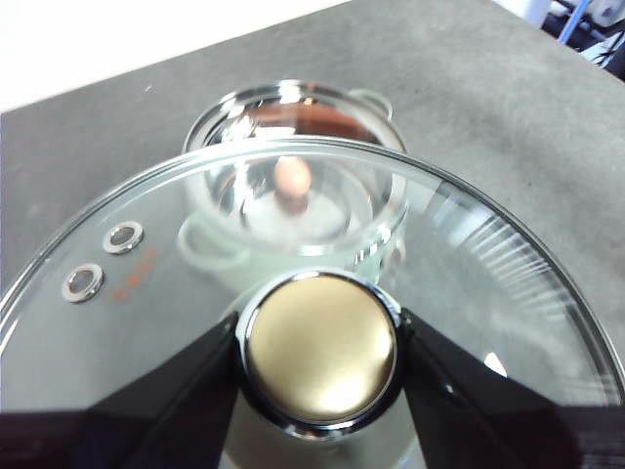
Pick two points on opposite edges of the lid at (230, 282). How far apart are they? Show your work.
Actual size ≈ 21.9 cm
Opposite edges: (16, 282), (570, 282)
Apparent size = 570 - 16 = 554 px
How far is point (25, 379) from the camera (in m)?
0.166
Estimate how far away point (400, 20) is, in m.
0.878
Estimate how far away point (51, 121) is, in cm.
63.8
